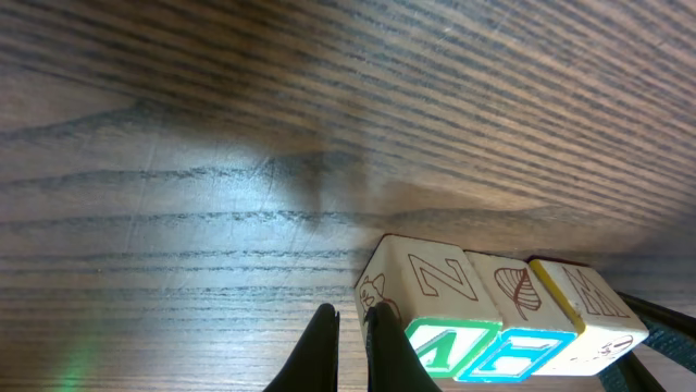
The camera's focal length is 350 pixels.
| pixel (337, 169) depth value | 95 millimetres |
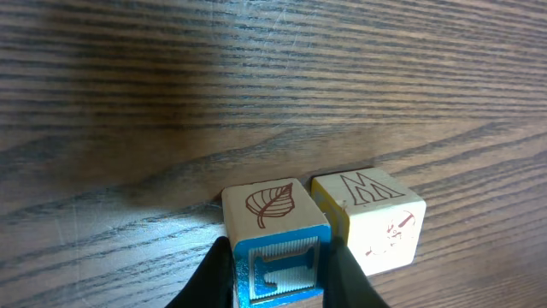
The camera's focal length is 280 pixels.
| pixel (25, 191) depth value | 83 millimetres |
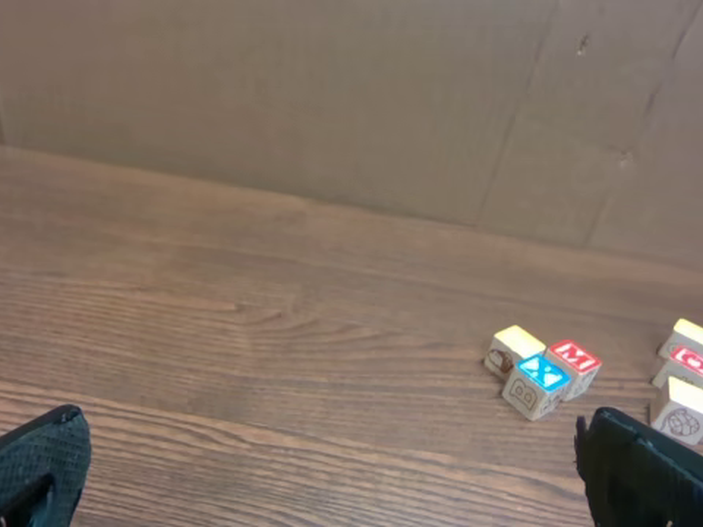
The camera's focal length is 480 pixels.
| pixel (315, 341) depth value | 375 millimetres |
